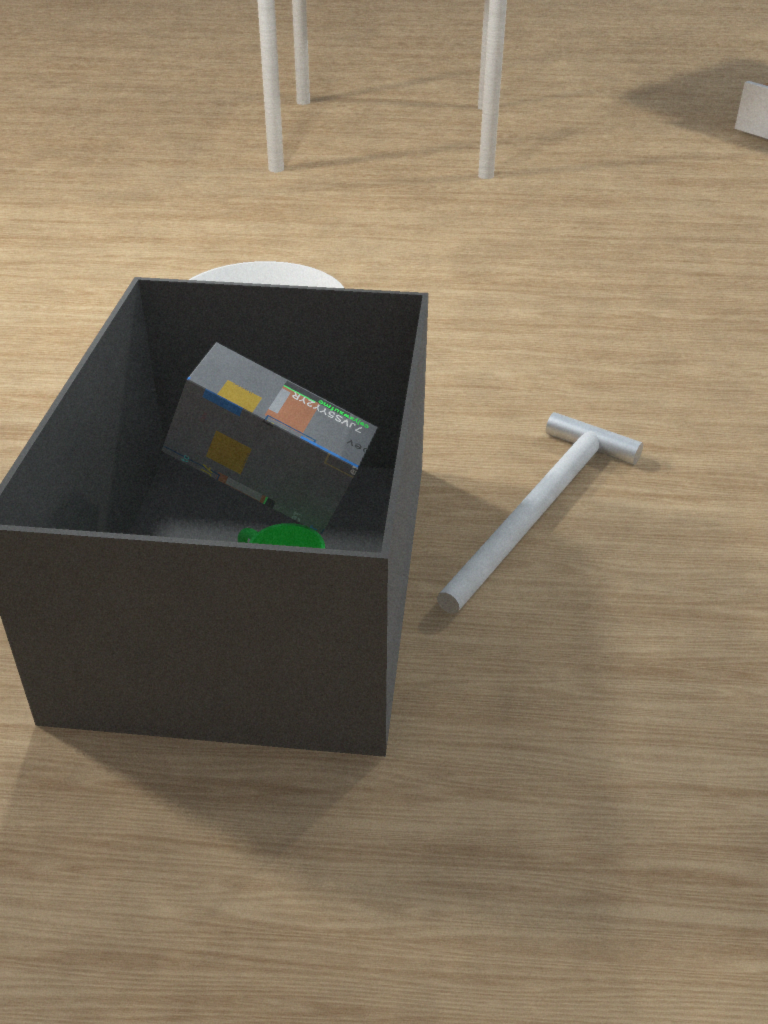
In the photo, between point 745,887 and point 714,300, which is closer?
point 745,887

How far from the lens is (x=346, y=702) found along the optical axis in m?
0.81

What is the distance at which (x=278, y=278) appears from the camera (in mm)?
1471

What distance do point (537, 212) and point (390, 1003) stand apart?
53.15 inches

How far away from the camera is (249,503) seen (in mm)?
1108

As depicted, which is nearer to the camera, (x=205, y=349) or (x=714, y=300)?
(x=205, y=349)

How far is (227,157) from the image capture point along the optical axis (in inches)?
75.30

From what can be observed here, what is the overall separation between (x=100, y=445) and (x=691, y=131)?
1.55 meters

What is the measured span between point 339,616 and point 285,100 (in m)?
1.71

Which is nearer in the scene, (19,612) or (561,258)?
(19,612)

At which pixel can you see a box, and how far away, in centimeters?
(267, 437), 89.6 centimeters

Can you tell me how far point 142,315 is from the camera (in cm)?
106.2

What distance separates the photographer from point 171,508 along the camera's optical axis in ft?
3.61

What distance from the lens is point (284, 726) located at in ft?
2.76

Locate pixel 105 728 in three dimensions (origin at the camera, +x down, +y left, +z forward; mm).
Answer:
(183, 235, 868)

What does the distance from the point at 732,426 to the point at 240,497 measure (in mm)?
592

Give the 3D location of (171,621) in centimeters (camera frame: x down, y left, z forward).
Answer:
(8.3, 16.1, 77.7)

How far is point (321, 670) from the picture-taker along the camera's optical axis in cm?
79.4
